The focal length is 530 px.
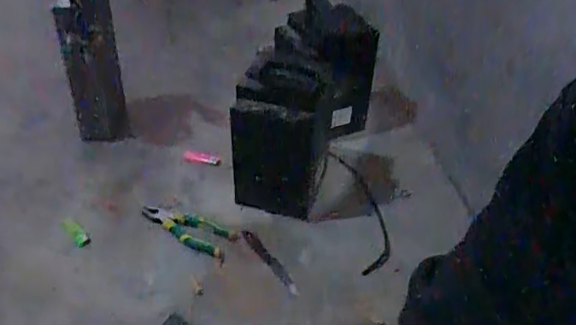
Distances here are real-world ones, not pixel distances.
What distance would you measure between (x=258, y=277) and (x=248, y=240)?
95 millimetres

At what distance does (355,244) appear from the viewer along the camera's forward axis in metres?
0.992

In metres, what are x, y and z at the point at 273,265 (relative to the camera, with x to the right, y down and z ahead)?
(-0.026, 0.187, 0.972)

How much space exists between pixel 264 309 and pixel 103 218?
411 mm

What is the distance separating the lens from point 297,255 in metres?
0.974

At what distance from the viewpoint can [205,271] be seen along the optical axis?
0.975m

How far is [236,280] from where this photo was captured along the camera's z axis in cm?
95.3

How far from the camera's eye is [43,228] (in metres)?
0.993

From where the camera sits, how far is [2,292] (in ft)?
3.201

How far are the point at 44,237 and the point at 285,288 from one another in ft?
1.504

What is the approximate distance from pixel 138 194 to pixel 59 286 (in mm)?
267

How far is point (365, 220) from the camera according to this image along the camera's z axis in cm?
100.7

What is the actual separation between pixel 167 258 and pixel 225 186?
27.2 centimetres

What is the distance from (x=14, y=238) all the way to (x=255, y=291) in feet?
1.473

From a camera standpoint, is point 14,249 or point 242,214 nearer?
point 14,249

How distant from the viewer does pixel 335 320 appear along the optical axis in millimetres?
920

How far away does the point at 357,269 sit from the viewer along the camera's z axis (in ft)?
3.304

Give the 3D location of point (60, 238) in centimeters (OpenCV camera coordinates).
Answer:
(-42.4, 14.1, 99.5)

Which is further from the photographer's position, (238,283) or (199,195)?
(199,195)

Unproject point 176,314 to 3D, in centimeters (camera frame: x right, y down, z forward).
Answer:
(-18.8, 25.6, 90.1)

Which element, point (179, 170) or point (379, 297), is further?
point (179, 170)
